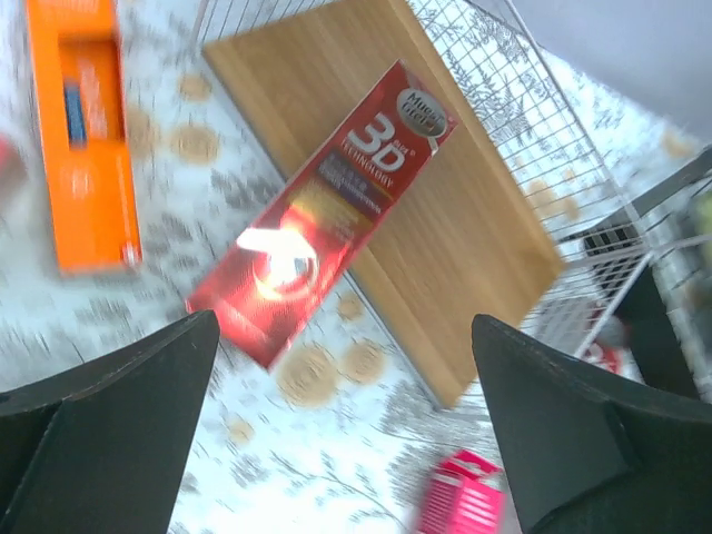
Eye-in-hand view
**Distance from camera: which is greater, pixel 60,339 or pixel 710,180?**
The farther one is pixel 710,180.

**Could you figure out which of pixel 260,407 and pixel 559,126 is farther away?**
Pixel 559,126 is the more distant one.

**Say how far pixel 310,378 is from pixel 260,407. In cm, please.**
Around 3.6 centimetres, point to point.

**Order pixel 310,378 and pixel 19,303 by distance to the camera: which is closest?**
Pixel 19,303 is closest.

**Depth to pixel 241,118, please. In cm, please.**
Its depth is about 28.5 centimetres.

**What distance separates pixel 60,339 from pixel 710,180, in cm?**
About 62.8 centimetres apart.

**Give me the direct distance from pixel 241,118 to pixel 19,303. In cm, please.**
Somewhere around 16.5 centimetres.

